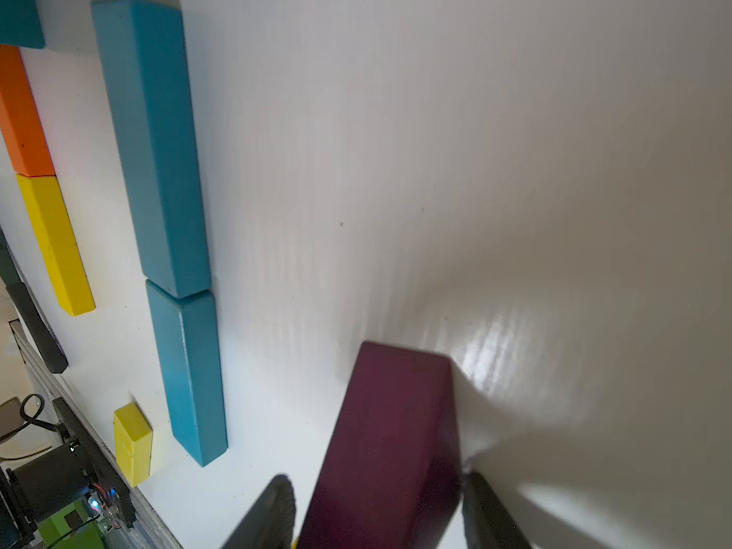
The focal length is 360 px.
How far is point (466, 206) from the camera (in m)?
0.072
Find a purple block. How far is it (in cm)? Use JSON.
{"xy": [388, 485], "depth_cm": 8.3}
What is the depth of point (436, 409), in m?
0.084
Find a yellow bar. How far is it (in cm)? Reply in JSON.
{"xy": [42, 191], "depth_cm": 21.4}
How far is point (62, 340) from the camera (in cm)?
34.9
